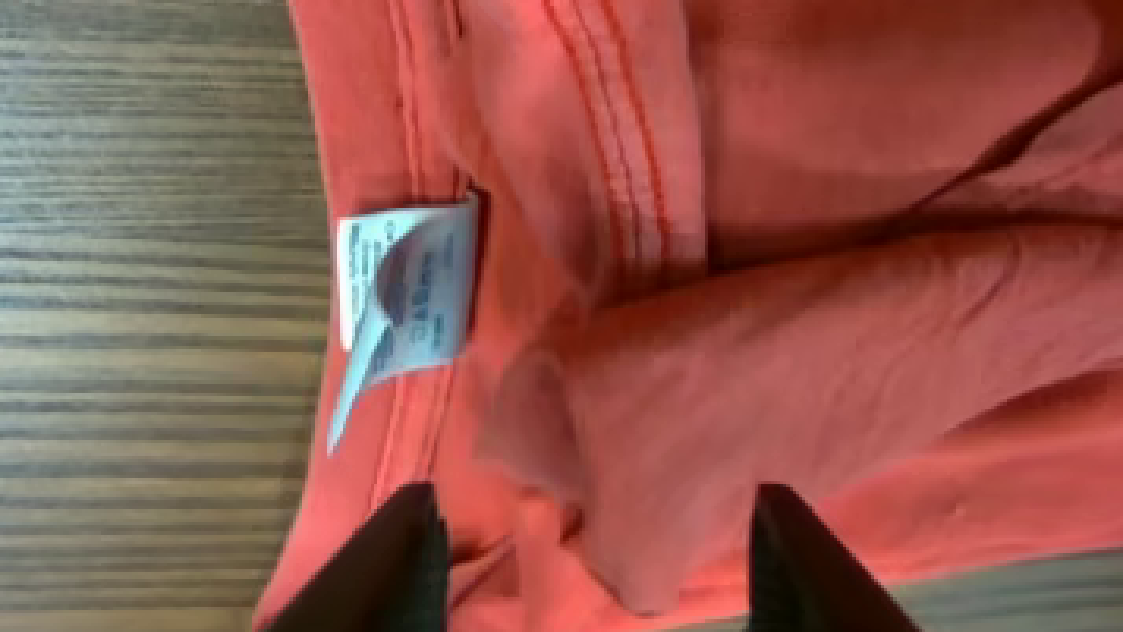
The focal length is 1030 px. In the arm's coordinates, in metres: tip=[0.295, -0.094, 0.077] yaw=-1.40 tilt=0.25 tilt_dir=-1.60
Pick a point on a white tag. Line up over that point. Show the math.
White tag: pixel (404, 253)
Where the gripper would land: (475, 137)
Gap right in the picture ≈ -0.014 m
Gap up in the picture ≈ -0.020 m
Picture right, in the arm's axes = (cos(yaw), sin(yaw)) = (cos(-1.40), sin(-1.40)) = (0.170, -0.985)
Picture up, in the arm's axes = (-sin(yaw), cos(yaw)) = (0.985, 0.170)
Move = gap right × picture right + gap up × picture up = -0.014 × (0.170, -0.985) + (-0.020) × (0.985, 0.170) = (-0.022, 0.010) m
Goal = tip + move = (0.295, -0.094) + (-0.022, 0.010) = (0.273, -0.084) m
Distance to move = √((-0.022)² + 0.010²) = 0.024 m
Lined up already (within 0.02 m)? 0.024 ≥ 0.02, so no
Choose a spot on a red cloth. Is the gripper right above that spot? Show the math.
Red cloth: pixel (1020, 117)
Where the gripper would land: (475, 137)
Gap right in the picture ≈ 0.103 m
Gap up in the picture ≈ -0.008 m
Picture right, in the arm's axes = (cos(yaw), sin(yaw)) = (cos(-1.40), sin(-1.40)) = (0.170, -0.985)
Picture up, in the arm's axes = (-sin(yaw), cos(yaw)) = (0.985, 0.170)
Move = gap right × picture right + gap up × picture up = 0.103 × (0.170, -0.985) + (-0.008) × (0.985, 0.170) = (0.010, -0.103) m
Goal = tip + move = (0.295, -0.094) + (0.010, -0.103) = (0.305, -0.197) m
Distance to move = √(0.010² + (-0.103)²) = 0.103 m
Lined up (within 0.02 m)? 0.103 ≥ 0.02, so no
